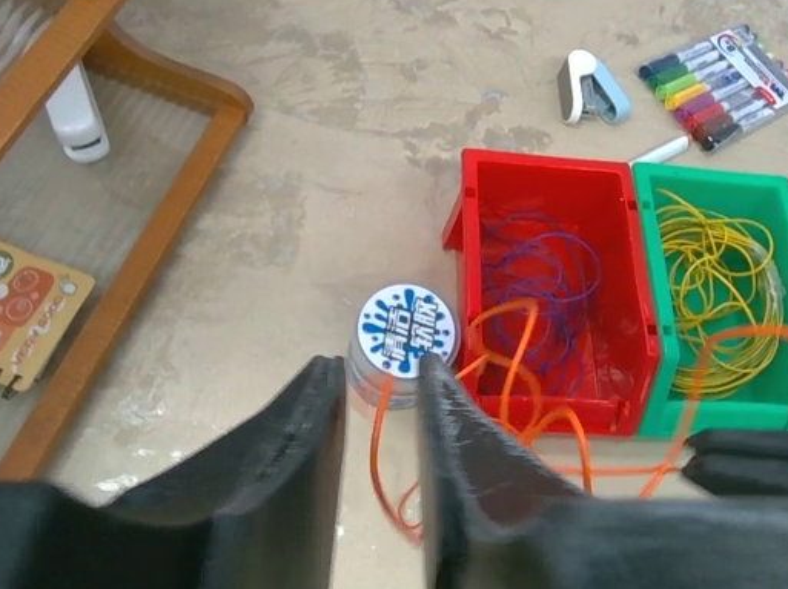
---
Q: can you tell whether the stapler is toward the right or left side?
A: right
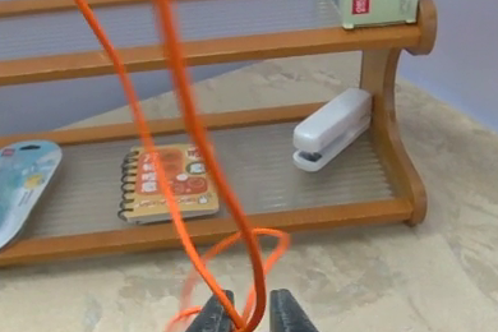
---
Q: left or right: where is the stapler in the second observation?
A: right
